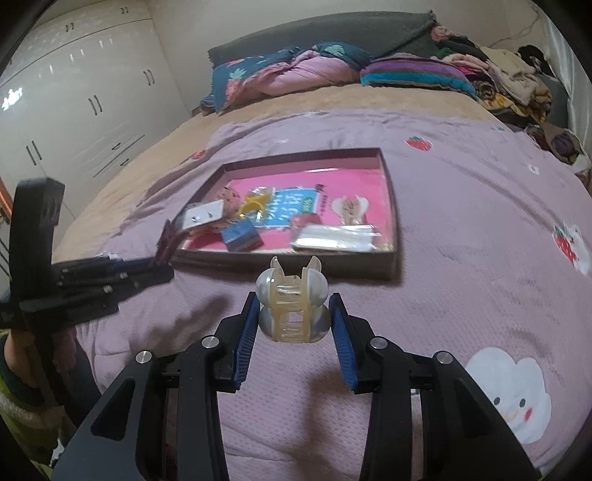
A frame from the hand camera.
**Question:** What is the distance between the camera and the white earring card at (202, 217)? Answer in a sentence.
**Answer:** The white earring card at (202, 217) sits 30.0 centimetres from the camera.

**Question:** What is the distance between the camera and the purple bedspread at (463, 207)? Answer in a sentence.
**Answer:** The purple bedspread at (463, 207) sits 23.9 centimetres from the camera.

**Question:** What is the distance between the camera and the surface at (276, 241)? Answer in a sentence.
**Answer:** The surface at (276, 241) sits 28.0 centimetres from the camera.

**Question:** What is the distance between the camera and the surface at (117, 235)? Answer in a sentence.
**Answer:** The surface at (117, 235) sits 43.5 centimetres from the camera.

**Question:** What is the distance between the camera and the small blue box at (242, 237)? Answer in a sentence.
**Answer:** The small blue box at (242, 237) sits 26.8 centimetres from the camera.

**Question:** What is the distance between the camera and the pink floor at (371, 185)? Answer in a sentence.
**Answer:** The pink floor at (371, 185) sits 31.9 centimetres from the camera.

